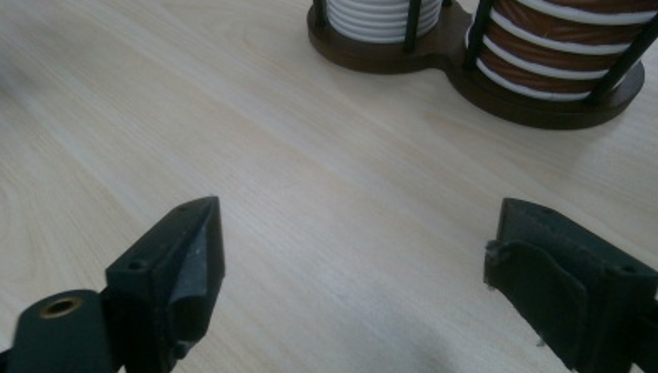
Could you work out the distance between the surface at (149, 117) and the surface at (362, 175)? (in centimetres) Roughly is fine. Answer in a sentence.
Taking depth into account, the surface at (149, 117) and the surface at (362, 175) are 13 cm apart.
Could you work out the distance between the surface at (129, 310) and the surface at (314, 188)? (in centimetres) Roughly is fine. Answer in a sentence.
Taking depth into account, the surface at (129, 310) and the surface at (314, 188) are 12 cm apart.
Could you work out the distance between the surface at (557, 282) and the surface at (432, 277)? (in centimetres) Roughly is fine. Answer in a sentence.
Taking depth into account, the surface at (557, 282) and the surface at (432, 277) are 8 cm apart.
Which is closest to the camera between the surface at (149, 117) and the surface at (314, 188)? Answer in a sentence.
Of the surface at (149, 117) and the surface at (314, 188), the one in front from the camera's view is the surface at (314, 188).
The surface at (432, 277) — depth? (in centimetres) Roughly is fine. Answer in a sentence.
The range from the camera to the surface at (432, 277) is 15 cm.
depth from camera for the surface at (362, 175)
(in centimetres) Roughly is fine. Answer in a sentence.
The estimated depth of the surface at (362, 175) from the camera is 18 cm.
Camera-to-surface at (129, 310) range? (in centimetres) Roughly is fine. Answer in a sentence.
Relative to the camera, the surface at (129, 310) sits at a depth of 6 cm.
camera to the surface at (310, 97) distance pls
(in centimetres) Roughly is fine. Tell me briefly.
The depth at the surface at (310, 97) is 22 cm.
